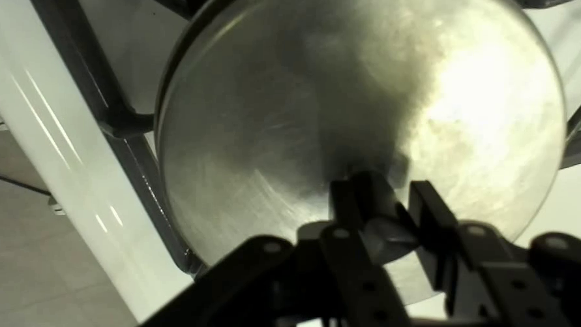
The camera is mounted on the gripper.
Depth-wise, of the spot at (79, 115) and the spot at (242, 186), the nearer is the spot at (242, 186).
The spot at (190, 138) and the spot at (113, 39) differ in depth, and the closer of them is the spot at (190, 138).
A string stretched from the spot at (190, 138) to the spot at (242, 186) would measure 1 inch.
